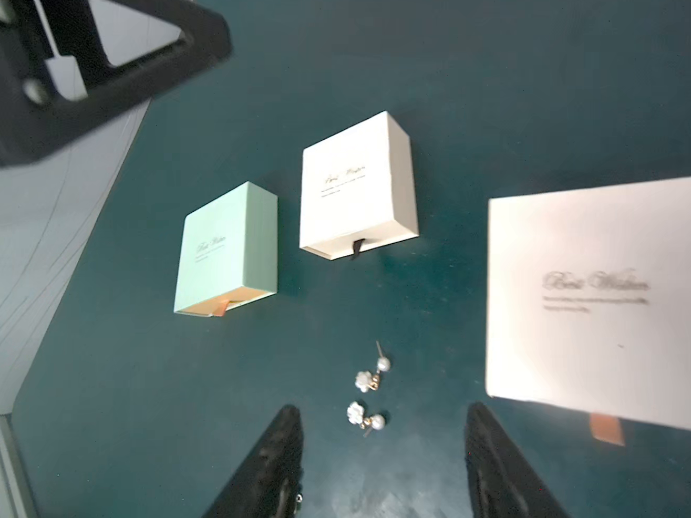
To turn away from the mint-green box @ (226, 275), should the wrist camera pan left or right? -> right
If you kept only the pixel columns with index above width / 2, would the mint-green box @ (226, 275) still be visible? -> no
